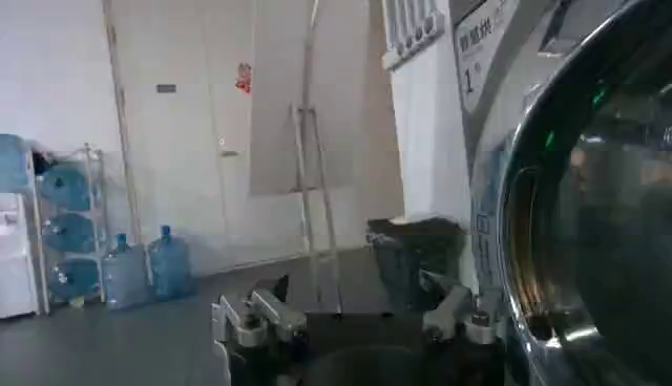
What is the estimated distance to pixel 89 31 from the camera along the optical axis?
8.008 ft

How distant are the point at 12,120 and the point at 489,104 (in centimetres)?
314.9

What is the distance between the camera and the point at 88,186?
98.51 inches

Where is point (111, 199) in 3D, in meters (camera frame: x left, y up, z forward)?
(1.713, -0.013, 2.561)

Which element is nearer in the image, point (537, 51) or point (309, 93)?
point (537, 51)

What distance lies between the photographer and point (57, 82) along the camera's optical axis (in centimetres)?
240.3

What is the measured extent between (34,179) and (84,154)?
1.203 ft

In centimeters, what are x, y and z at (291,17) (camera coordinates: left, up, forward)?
(17.6, 67.4, 126.8)

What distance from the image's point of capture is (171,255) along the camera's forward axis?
2.45 meters

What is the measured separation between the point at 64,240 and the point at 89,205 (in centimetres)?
31.1

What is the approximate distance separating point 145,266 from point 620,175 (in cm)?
275.3

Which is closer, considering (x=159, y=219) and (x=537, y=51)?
(x=537, y=51)

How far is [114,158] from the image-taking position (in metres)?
2.55

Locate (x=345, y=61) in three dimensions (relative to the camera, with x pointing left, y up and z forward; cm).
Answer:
(-3.1, 58.9, 147.2)

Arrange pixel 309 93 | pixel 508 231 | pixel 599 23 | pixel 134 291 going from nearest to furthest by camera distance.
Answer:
pixel 599 23
pixel 508 231
pixel 309 93
pixel 134 291

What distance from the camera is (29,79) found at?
2.36m

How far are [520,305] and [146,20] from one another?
308.8cm

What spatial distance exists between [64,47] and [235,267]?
2030 mm

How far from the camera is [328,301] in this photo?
5.858ft

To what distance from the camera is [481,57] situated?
429 mm

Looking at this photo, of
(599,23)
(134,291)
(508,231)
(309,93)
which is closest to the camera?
(599,23)

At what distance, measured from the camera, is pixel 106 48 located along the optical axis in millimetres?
2481

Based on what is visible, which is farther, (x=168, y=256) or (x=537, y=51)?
(x=168, y=256)
